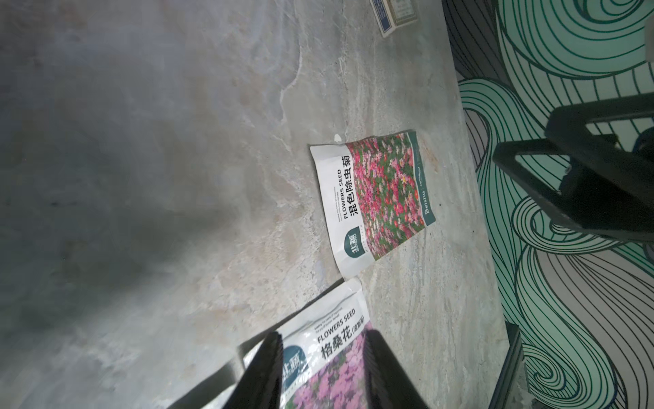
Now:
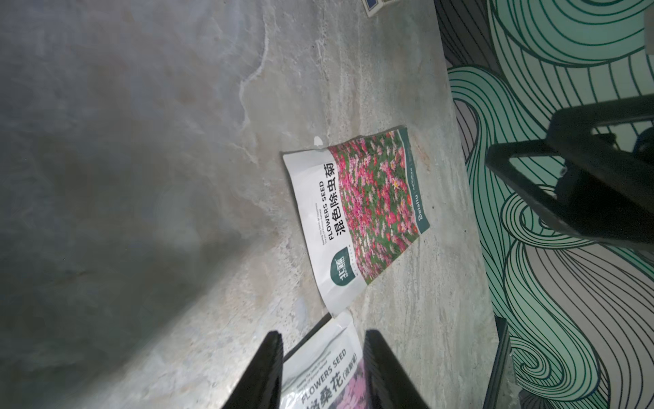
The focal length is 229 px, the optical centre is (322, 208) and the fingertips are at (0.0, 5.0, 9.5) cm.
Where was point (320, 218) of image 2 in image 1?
[337, 200]
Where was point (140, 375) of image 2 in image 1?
[207, 291]
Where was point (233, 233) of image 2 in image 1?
[271, 202]
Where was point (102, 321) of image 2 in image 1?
[186, 248]
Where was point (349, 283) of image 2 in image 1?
[359, 257]
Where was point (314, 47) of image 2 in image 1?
[336, 64]
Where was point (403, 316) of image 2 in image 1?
[408, 296]
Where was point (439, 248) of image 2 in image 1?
[445, 242]
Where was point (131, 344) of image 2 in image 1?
[202, 268]
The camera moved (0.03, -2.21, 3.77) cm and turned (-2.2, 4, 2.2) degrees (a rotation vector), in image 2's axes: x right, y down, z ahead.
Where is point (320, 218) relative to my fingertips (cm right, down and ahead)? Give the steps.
Same point in image 1: (337, 200)
Lens distortion: small
Corrected for the turn = (337, 200) rotated by (2.2, -4, -2.2) degrees = (321, 191)
Parallax in y = 191 - 218 = -27 px
Pixels from centre = 191 - 208 = -17 px
Depth = (focal length * move down - pixels from centre * move ahead) / parallax = (229 * (-2.21) - (-17) * 3.77) / (-27) = (-506.09 - (-64.09)) / (-27) = -442 / (-27) = 16.4 cm
Right of the camera = (x - centre x) * depth / focal length = (320 - 322) * 16.4 / 229 = -0.1 cm
Down from the camera = (y - centre y) * depth / focal length = (218 - 208) * 16.4 / 229 = 0.7 cm
From the fingertips = (right, down, depth) - fingertips = (-0.1, 0.7, 16.4) - (0.0, 5.0, 9.5) = (-0.1, -4.3, 6.9) cm
Between the fingers? no
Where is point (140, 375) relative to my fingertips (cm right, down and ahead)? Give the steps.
Same point in image 1: (207, 291)
Lens distortion: small
Corrected for the turn = (207, 291) rotated by (2.2, -4, -2.2) degrees = (191, 289)
Parallax in y = 289 - 375 = -86 px
Pixels from centre = 289 - 208 = 81 px
Depth = (focal length * move down - pixels from centre * move ahead) / parallax = (229 * (-2.21) - 81 * 3.77) / (-86) = (-506.09 - 305.37) / (-86) = -811.46 / (-86) = 9.4 cm
Right of the camera ~ -7.5 cm
Down from the camera ~ 6.4 cm
From the fingertips = (right, down, depth) - fingertips = (-7.5, 6.4, 9.4) - (0.0, 5.0, 9.5) = (-7.5, 1.4, -0.1) cm
Between the fingers? no
